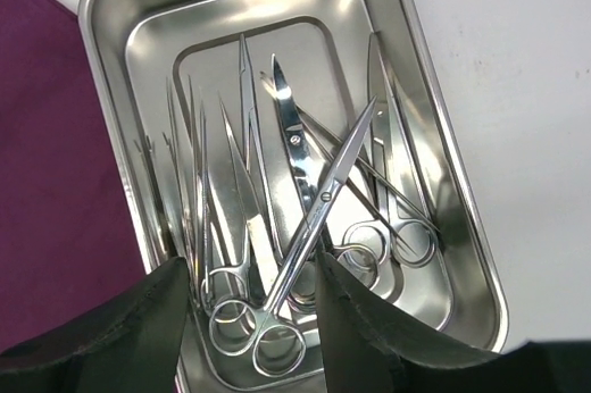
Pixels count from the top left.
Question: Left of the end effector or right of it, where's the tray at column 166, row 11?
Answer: left

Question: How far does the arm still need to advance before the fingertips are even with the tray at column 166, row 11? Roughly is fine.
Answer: 17cm

